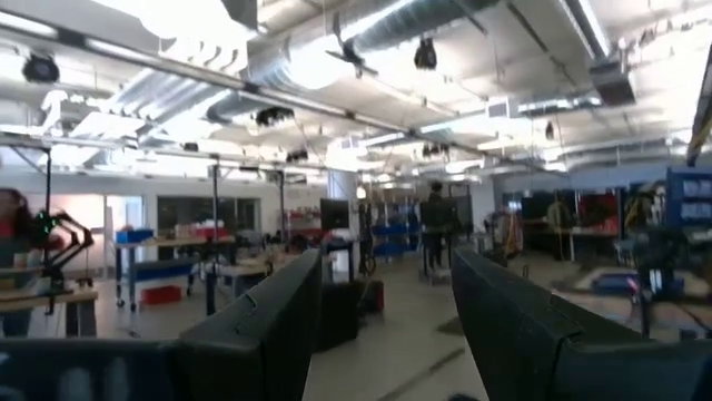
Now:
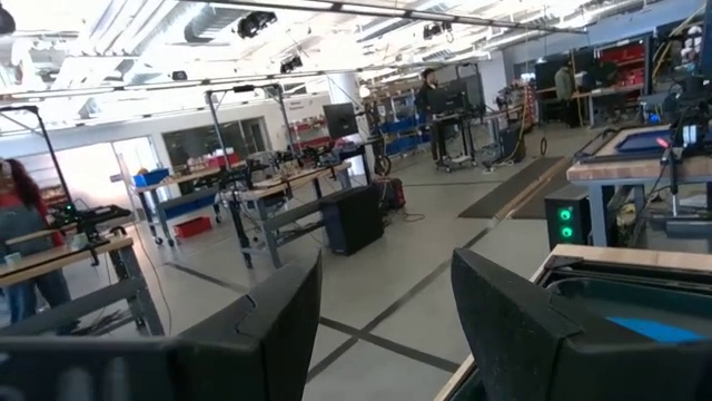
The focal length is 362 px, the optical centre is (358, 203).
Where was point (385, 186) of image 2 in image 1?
[366, 286]
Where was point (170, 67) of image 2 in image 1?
[185, 138]
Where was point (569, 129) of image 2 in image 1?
[551, 261]
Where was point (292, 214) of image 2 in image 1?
hidden
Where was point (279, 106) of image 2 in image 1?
[278, 191]
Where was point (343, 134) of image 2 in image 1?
[334, 228]
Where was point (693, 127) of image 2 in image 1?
[658, 274]
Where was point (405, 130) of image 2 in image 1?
[394, 236]
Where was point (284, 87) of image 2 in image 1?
[286, 175]
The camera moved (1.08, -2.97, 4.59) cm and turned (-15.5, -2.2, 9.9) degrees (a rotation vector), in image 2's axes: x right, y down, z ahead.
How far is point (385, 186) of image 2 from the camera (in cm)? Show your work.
Same point in image 1: (366, 286)
Lens distortion: small
Corrected for the turn = (366, 286) rotated by (15.5, 2.2, -9.9) degrees = (385, 183)
Parallax in y = 183 - 186 = -3 px, too small to triangulate
Depth ≈ 464.2 cm
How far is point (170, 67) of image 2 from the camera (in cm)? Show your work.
Same point in image 1: (185, 138)
Lens distortion: small
Corrected for the turn = (185, 138) rotated by (15.5, 2.2, -9.9) degrees = (171, 65)
Parallax in y = 65 - 67 = -2 px, too small to triangulate
Depth ≈ 535.7 cm
